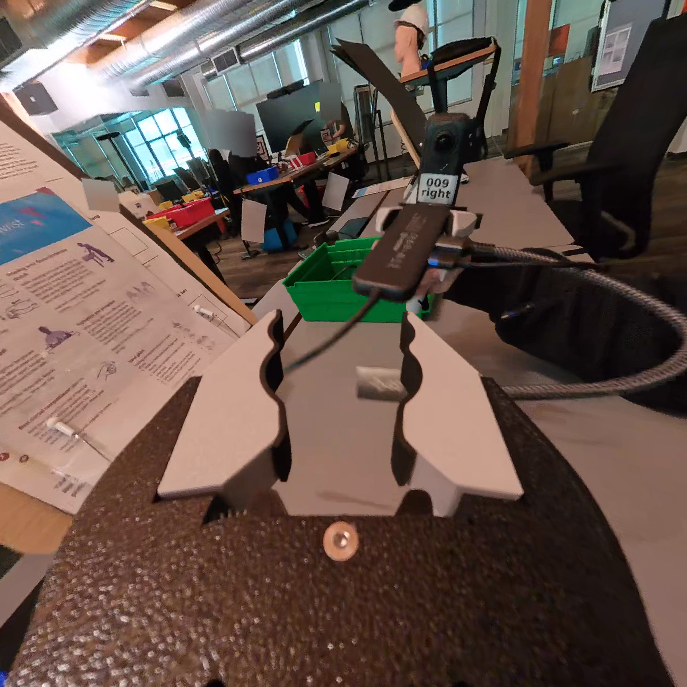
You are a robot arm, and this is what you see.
For the log: distance between the green bin seen at <323, 297> and the poster seen at <93, 334>? (Unit: cm) A rough figure will do.
Answer: ~36 centimetres
From the camera's point of view, is the hub seen at <399, 252> or the green bin seen at <323, 297> farther away?
Answer: The green bin
From the camera's point of view, is the spot at <282, 192> or the poster seen at <93, 334> farther away?
Answer: The spot at <282, 192>
Measured from the camera, is the spot at <364, 501> farther than the spot at <193, 366>? (yes/no)
Answer: No
